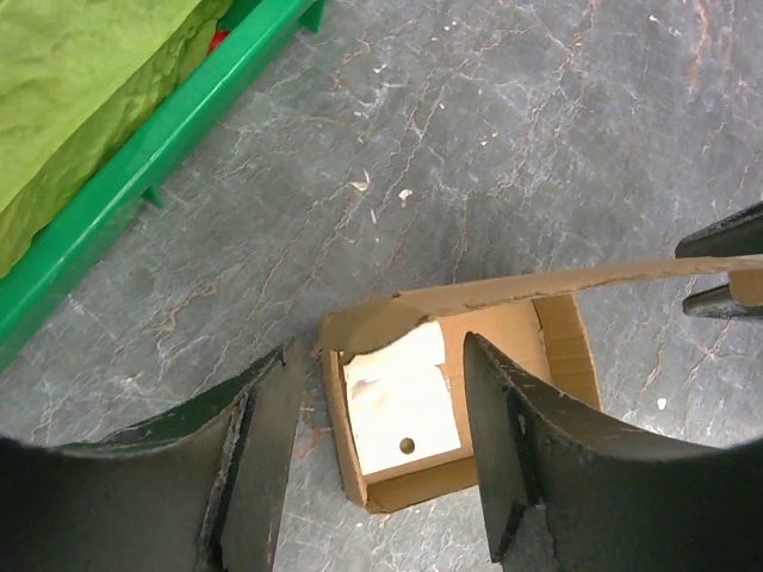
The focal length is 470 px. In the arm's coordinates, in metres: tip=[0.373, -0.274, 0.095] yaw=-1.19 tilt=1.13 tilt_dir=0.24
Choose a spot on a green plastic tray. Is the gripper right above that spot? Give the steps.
Green plastic tray: pixel (73, 243)
Spot straight below the gripper: (342, 364)
Gap right in the picture ≈ -0.095 m
Gap up in the picture ≈ 0.032 m
Picture right, in the arm's axes = (cos(yaw), sin(yaw)) = (cos(-1.19), sin(-1.19)) = (0.372, -0.928)
Picture up, in the arm's axes = (-sin(yaw), cos(yaw)) = (0.928, 0.372)
Move = gap right × picture right + gap up × picture up = -0.095 × (0.372, -0.928) + 0.032 × (0.928, 0.372) = (-0.006, 0.100) m
Target = tip + move = (0.373, -0.274) + (-0.006, 0.100) = (0.367, -0.174) m
Distance to move = √((-0.006)² + 0.100²) = 0.100 m
Lined up (within 0.02 m)? 0.100 ≥ 0.02, so no
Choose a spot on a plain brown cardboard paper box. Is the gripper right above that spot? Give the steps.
Plain brown cardboard paper box: pixel (528, 315)
Spot straight below the gripper: (342, 364)
Gap right in the picture ≈ 0.110 m
Gap up in the picture ≈ 0.031 m
Picture right, in the arm's axes = (cos(yaw), sin(yaw)) = (cos(-1.19), sin(-1.19)) = (0.372, -0.928)
Picture up, in the arm's axes = (-sin(yaw), cos(yaw)) = (0.928, 0.372)
Move = gap right × picture right + gap up × picture up = 0.110 × (0.372, -0.928) + 0.031 × (0.928, 0.372) = (0.070, -0.091) m
Target = tip + move = (0.373, -0.274) + (0.070, -0.091) = (0.443, -0.365) m
Distance to move = √(0.070² + (-0.091)²) = 0.115 m
Lined up (within 0.02 m)? 0.115 ≥ 0.02, so no
